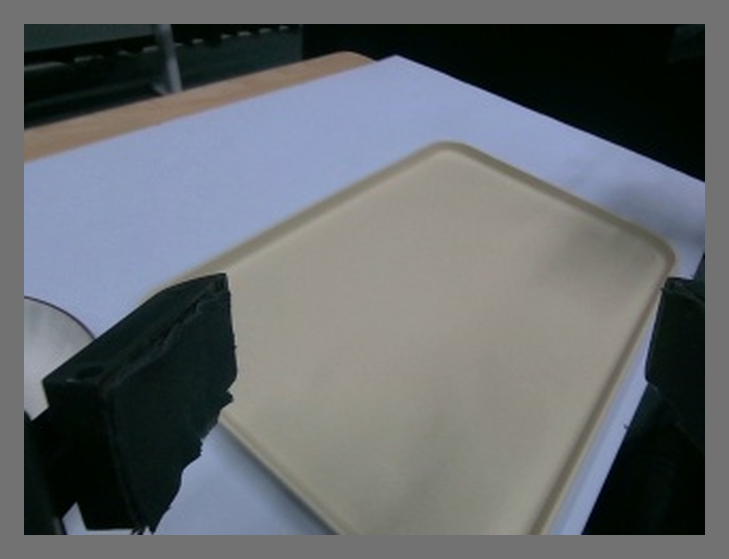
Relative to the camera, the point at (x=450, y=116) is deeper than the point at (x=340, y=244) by 0.206 m.
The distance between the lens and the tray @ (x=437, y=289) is 0.345 m.
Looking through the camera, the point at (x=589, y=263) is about 0.386 m away.
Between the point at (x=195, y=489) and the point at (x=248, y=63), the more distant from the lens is the point at (x=248, y=63).
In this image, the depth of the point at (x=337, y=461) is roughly 0.243 m.
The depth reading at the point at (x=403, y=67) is 0.683 m.
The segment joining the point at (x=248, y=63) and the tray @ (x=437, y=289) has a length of 2.113 m.
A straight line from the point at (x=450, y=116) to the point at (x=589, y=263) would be 0.283 m long.
